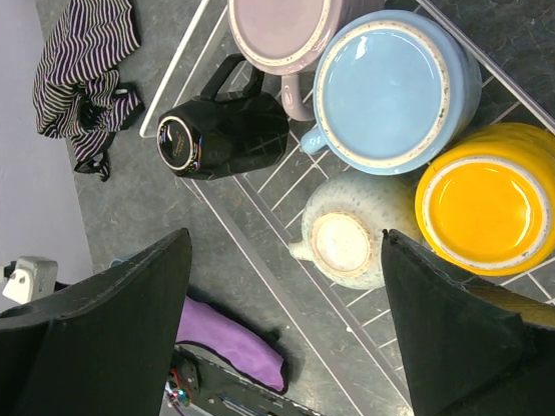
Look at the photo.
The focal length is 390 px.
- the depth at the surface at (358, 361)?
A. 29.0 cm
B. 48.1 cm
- B. 48.1 cm
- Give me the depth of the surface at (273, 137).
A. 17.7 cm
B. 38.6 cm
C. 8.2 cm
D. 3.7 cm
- B. 38.6 cm
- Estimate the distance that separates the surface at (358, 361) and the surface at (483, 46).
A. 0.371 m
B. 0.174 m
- A. 0.371 m
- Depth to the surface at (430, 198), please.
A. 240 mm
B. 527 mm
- A. 240 mm
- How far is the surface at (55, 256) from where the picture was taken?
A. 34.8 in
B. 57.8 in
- A. 34.8 in
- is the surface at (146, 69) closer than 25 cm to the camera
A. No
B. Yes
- A. No
